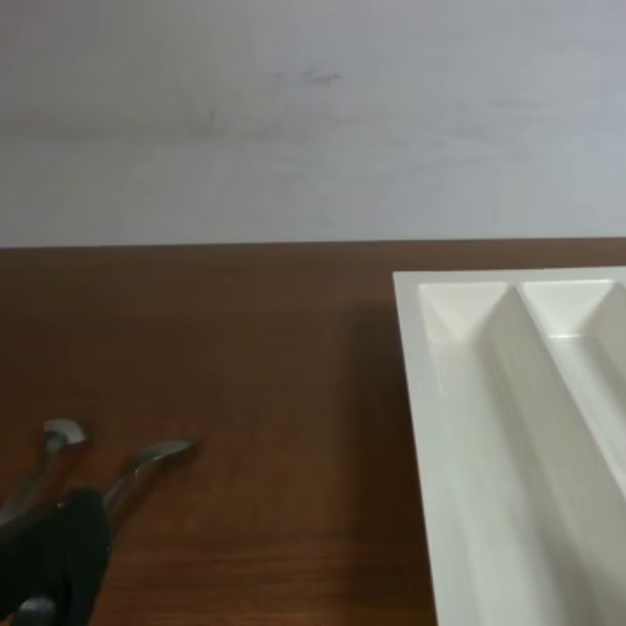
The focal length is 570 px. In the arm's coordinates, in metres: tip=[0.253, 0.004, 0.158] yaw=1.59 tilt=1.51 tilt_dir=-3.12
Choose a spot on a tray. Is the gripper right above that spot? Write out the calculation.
Tray: at (572, 409)
Where the gripper would land: below the picture
Offset right in the picture ≈ 0.105 m
Offset up in the picture ≈ 0.177 m
Picture right, in the arm's axes = (cos(yaw), sin(yaw)) = (cos(1.59), sin(1.59)) = (-0.019, 1.000)
Picture up, in the arm's axes = (-sin(yaw), cos(yaw)) = (-1.000, -0.019)
Move = offset right × picture right + offset up × picture up = 0.105 × (-0.019, 1.000) + 0.177 × (-1.000, -0.019) = (-0.179, 0.102) m
Target = tip + move = (0.253, 0.004) + (-0.179, 0.102) = (0.074, 0.106) m
Distance to move = √((-0.179)² + 0.102²) = 0.206 m
Lined up (within 0.02 m)? 0.206 ≥ 0.02, so no
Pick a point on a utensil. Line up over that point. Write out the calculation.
Utensil: at (66, 435)
Where the gripper would land: below the picture
Offset right in the picture ≈ -0.196 m
Offset up in the picture ≈ 0.200 m
Picture right, in the arm's axes = (cos(yaw), sin(yaw)) = (cos(1.59), sin(1.59)) = (-0.019, 1.000)
Picture up, in the arm's axes = (-sin(yaw), cos(yaw)) = (-1.000, -0.019)
Move = offset right × picture right + offset up × picture up = -0.196 × (-0.019, 1.000) + 0.200 × (-1.000, -0.019) = (-0.196, -0.200) m
Target = tip + move = (0.253, 0.004) + (-0.196, -0.200) = (0.057, -0.196) m
Distance to move = √((-0.196)² + (-0.200)²) = 0.280 m
Lined up already (within 0.02 m)? 0.280 ≥ 0.02, so no
